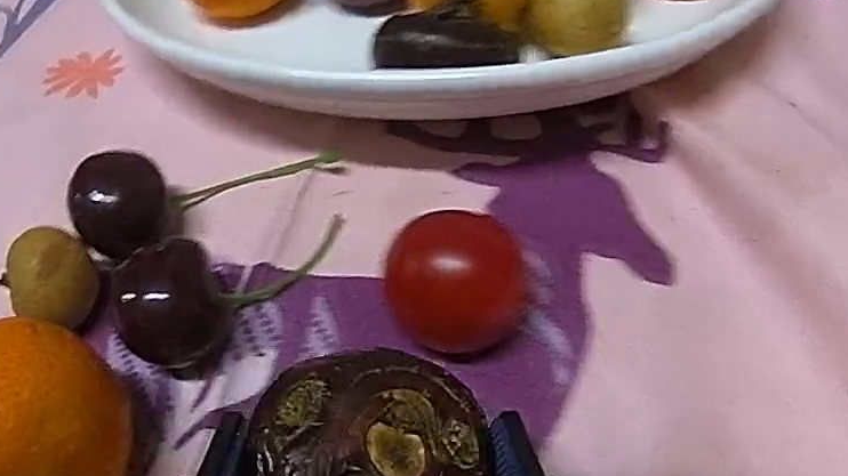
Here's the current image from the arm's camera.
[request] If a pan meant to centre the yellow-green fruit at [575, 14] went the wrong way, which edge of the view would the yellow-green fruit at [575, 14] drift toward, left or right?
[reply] Right.
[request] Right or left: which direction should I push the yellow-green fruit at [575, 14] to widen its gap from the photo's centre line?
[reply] Right.
